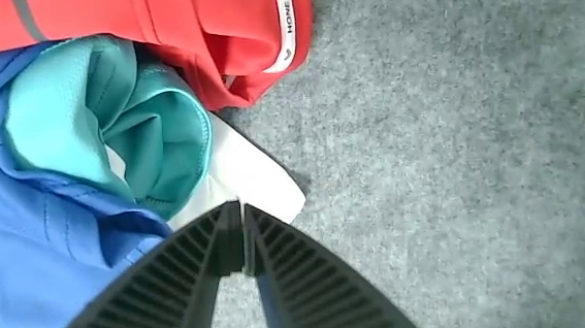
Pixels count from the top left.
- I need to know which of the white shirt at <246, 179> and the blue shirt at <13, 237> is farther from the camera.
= white shirt
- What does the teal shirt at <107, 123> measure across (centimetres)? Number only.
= 8.6
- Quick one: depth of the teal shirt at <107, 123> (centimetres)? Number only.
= 19.1
